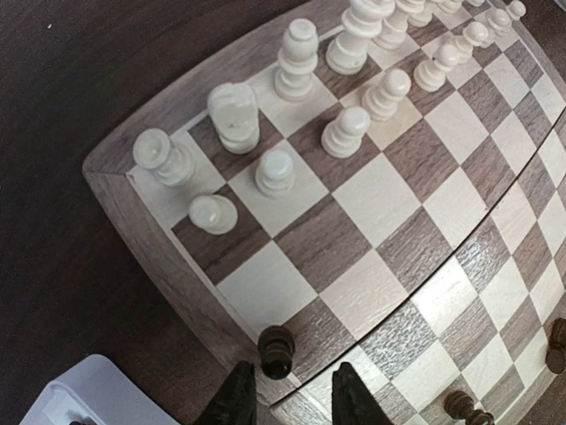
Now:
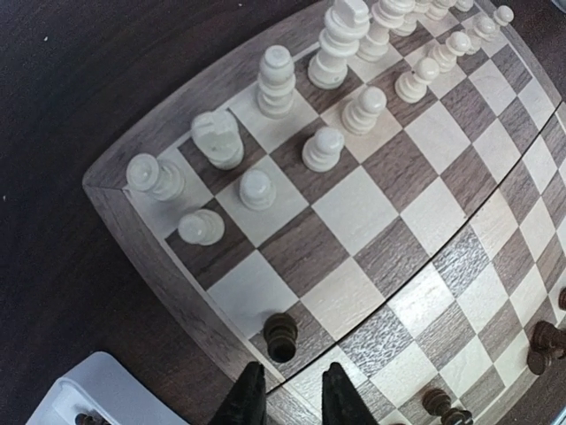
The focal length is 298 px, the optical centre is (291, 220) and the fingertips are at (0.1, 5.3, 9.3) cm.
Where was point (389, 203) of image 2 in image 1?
[411, 192]
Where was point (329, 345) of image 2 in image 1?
[349, 345]
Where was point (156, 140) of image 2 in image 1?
[164, 123]
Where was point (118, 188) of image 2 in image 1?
[122, 173]
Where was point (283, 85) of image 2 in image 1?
[305, 62]
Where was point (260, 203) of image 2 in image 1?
[279, 187]
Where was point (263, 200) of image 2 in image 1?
[283, 184]
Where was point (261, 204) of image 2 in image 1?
[279, 190]
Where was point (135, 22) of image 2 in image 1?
[143, 9]
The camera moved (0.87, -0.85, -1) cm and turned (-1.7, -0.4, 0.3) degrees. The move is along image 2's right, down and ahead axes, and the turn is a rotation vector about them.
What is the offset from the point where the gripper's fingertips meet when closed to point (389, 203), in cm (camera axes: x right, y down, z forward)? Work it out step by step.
Same point in image 1: (411, 192)
Lens distortion: too large to triangulate
Estimated depth ≈ 13.5 cm
Right of the camera ≈ 4.6 cm
Down from the camera ≈ -0.8 cm
From the fingertips = (right, down, depth) - fingertips = (4.6, -0.8, 13.5) - (0.1, 5.3, 9.3) = (4.5, -6.1, 4.2) cm
Is that point where the fingertips would close? no
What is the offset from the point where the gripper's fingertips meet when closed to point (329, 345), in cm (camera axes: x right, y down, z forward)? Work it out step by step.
Same point in image 1: (349, 345)
Lens distortion: too large to triangulate
Estimated depth ≈ 13.2 cm
Right of the camera ≈ 1.8 cm
Down from the camera ≈ 5.9 cm
From the fingertips = (right, down, depth) - fingertips = (1.8, 5.9, 13.2) - (0.1, 5.3, 9.3) = (1.7, 0.6, 3.9) cm
Is that point where the fingertips would close? no
